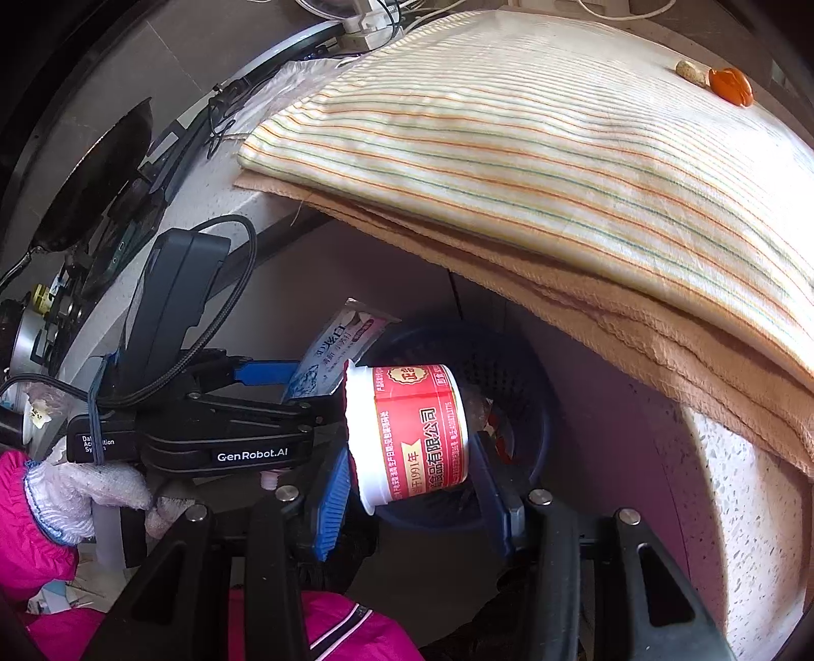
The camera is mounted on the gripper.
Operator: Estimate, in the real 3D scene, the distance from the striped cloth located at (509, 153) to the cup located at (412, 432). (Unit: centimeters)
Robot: 12.9 centimeters
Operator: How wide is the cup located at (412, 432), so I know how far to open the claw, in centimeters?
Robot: 4.4 centimeters
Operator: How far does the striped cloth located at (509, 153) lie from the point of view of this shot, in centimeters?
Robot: 11.7 centimeters
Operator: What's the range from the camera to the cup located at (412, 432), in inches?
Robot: 4.4 inches
